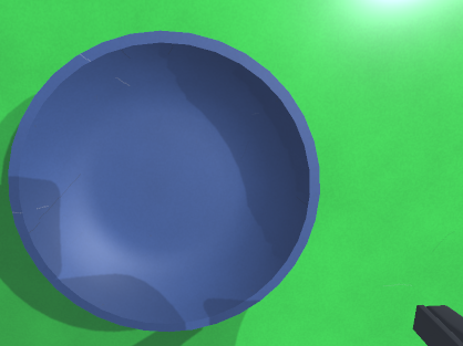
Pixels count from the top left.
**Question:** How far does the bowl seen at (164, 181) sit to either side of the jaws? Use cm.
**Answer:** Left: 0.9 cm

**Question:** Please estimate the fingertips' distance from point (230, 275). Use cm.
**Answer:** 4.0 cm

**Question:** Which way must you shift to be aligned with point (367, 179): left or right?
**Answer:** Right

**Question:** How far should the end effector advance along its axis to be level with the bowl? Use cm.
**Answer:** 4.5 cm

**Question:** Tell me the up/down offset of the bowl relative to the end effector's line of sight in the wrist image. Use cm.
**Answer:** Up: 2.1 cm

